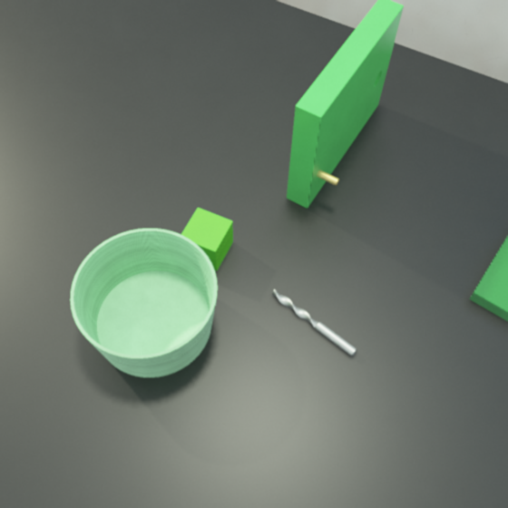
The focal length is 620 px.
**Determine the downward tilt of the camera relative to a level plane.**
59°

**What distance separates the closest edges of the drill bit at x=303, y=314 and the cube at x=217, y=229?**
5.9 cm

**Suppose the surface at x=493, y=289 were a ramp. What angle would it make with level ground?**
0°

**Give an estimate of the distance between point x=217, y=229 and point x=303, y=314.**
11.1 cm

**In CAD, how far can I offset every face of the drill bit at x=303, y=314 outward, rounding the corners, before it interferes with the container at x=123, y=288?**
5.8 cm

